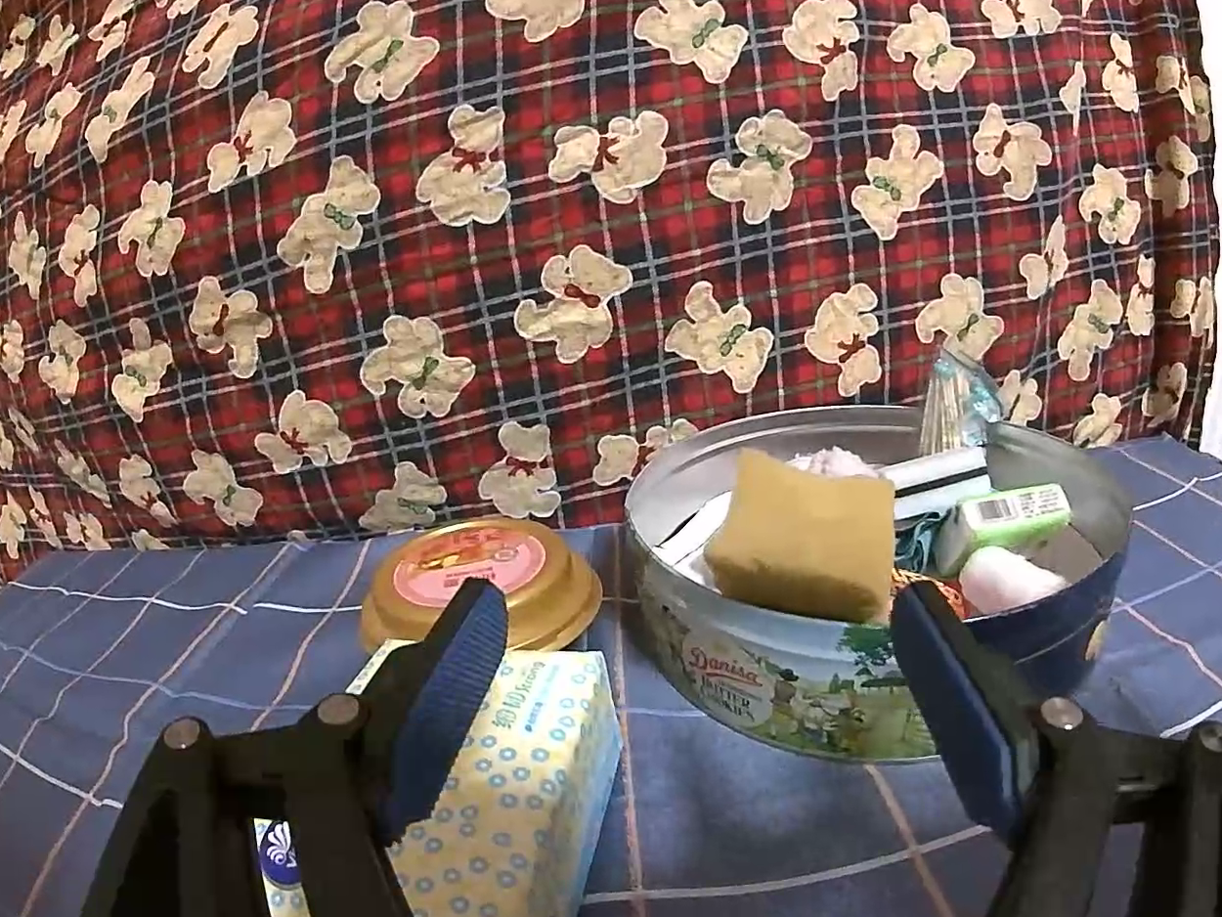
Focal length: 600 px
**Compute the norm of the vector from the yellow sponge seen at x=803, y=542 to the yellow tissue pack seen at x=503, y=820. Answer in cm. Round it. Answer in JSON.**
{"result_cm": 12}

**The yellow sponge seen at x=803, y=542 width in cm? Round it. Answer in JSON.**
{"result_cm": 5}

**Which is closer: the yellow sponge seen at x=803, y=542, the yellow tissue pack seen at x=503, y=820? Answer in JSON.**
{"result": "yellow tissue pack"}

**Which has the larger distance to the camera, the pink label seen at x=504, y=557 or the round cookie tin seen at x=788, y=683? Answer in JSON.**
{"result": "pink label"}

